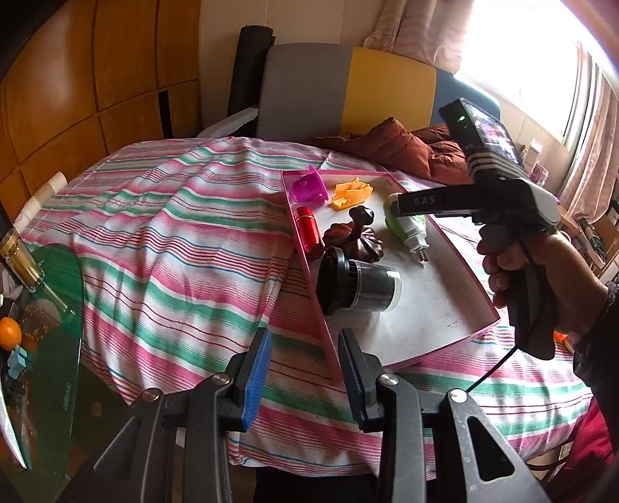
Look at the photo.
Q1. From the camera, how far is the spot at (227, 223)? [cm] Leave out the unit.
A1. 29.6

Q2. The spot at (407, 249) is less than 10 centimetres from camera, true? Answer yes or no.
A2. no

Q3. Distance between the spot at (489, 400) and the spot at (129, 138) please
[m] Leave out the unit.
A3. 1.290

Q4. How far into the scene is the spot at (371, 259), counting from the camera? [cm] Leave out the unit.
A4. 22.1

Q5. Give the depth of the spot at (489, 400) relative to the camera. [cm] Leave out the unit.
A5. 15.3

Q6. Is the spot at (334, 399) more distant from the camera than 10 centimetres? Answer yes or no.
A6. yes

